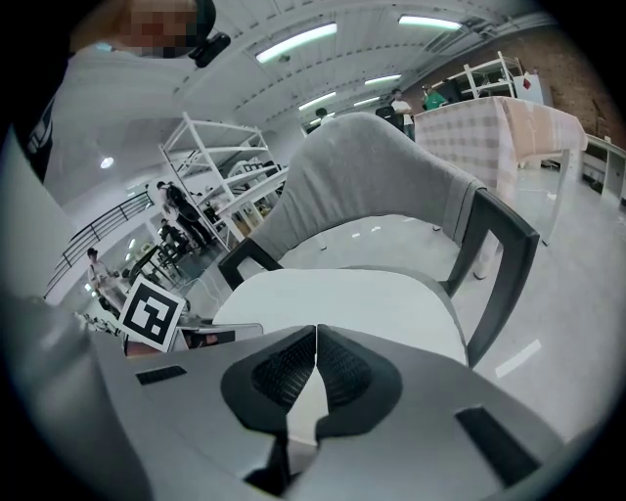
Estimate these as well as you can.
(1) How far away from the viewer does the point at [280, 215] sit (millimetres)? Answer in JSON.
Solution: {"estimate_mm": 420}
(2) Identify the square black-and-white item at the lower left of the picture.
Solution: It is a printed fiducial marker, with a black-and-white pattern on a white square.
(3) How far apart, point to point, are the point near [380, 176] and the point at [368, 185] (millimetres)? Answer in JSON.
Solution: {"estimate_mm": 41}
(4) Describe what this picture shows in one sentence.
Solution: A fisheye view over a gripper's dark jaws shows a chair with a grey fabric back in a large bright room, with white shelving, a cloth-covered table and several people in the background.
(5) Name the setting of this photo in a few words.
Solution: A large, bright indoor workspace
(6) delta depth the point at [218, 131] vs the point near [380, 176] (millimetres)? Answer in JSON.
Solution: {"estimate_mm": 1346}
(7) Estimate depth: the point at [334, 261]. (Unit: millimetres) Answer in JSON.
Solution: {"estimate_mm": 1240}
